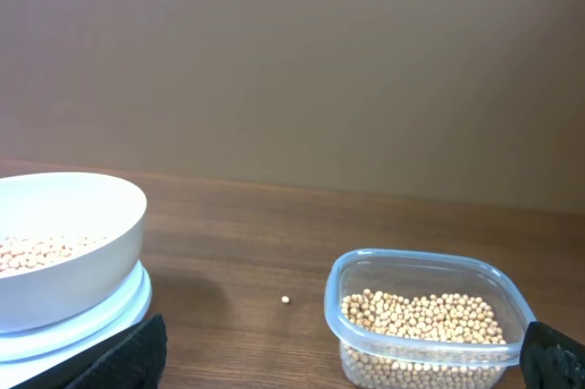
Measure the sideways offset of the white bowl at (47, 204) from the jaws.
Estimate: 0.285 m left.
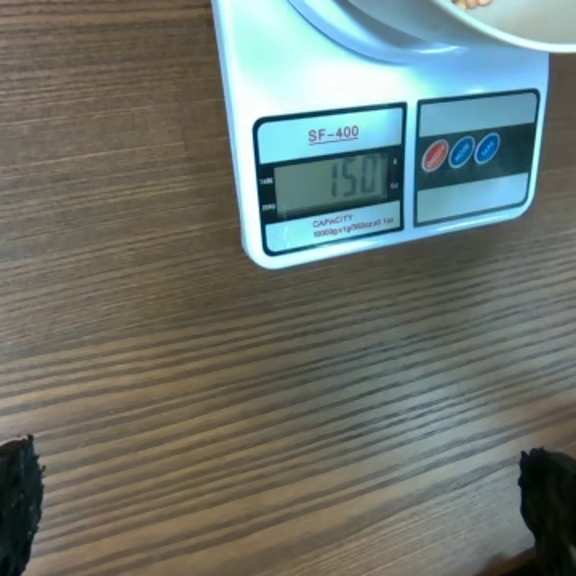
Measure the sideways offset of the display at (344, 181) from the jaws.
Estimate: 0.021 m right.
